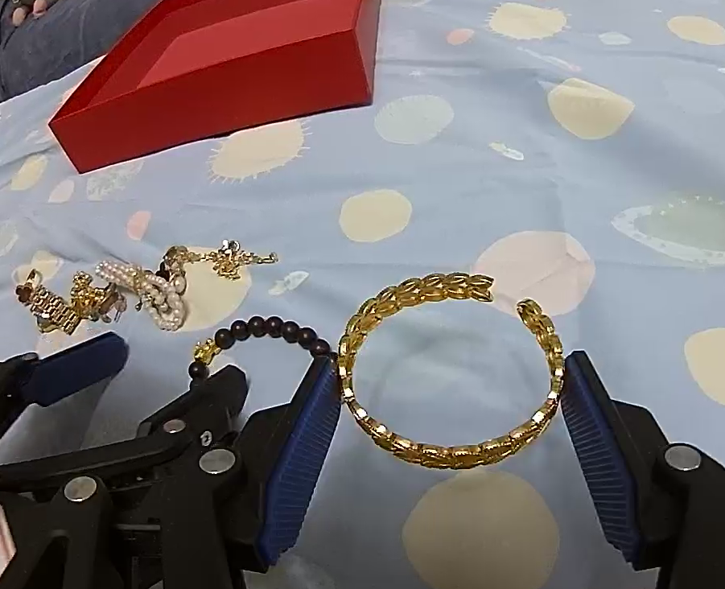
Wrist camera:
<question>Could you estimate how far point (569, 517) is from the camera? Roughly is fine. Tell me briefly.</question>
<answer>Relative to the camera, point (569, 517) sits at a depth of 13 cm.</answer>
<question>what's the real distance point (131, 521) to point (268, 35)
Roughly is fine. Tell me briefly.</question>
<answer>distance from point (131, 521) to point (268, 35) is roughly 42 cm</answer>
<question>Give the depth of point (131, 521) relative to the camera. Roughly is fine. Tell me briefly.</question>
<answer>The distance from the camera to point (131, 521) is 7 cm.</answer>
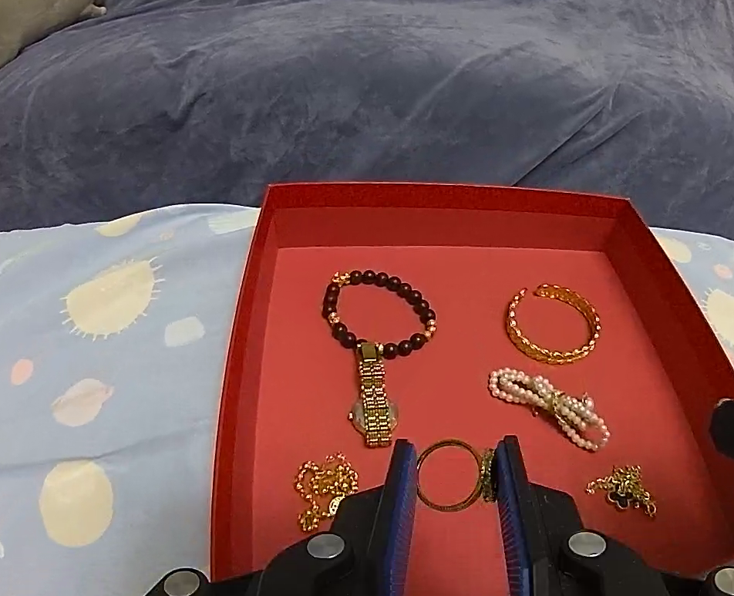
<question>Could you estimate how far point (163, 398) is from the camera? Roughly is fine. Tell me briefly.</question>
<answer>Relative to the camera, point (163, 398) sits at a depth of 23 cm.</answer>
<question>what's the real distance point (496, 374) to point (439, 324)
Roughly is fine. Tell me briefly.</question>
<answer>distance from point (496, 374) to point (439, 324) is roughly 5 cm</answer>
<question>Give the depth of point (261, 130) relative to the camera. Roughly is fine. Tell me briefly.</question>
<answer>The distance from the camera to point (261, 130) is 70 cm.</answer>
